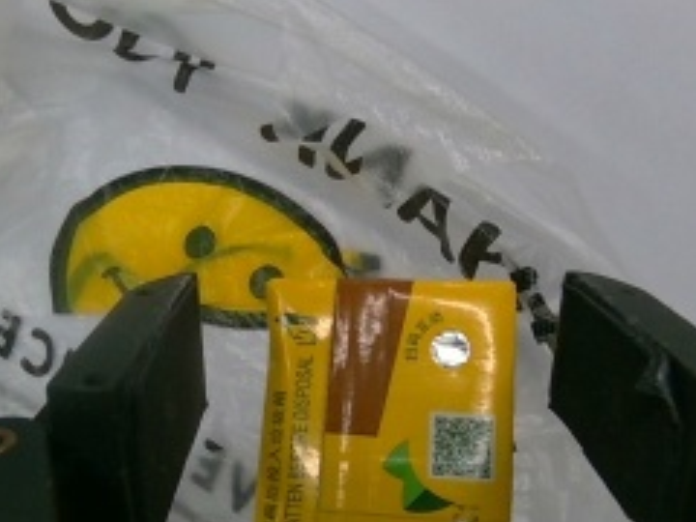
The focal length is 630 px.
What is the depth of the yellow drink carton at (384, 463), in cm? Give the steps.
Physical size ≈ 3.9 cm
Edge pixels: (262, 458), (511, 470)
Size in the image = √((511 - 262)² + (470 - 458)²) = 249 px
Distance from the camera = focal length × physical size / size in the image = 630 × 3.9 / 249 = 9.9 cm
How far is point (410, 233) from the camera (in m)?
0.210
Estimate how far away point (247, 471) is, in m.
0.203
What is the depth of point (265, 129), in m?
0.207
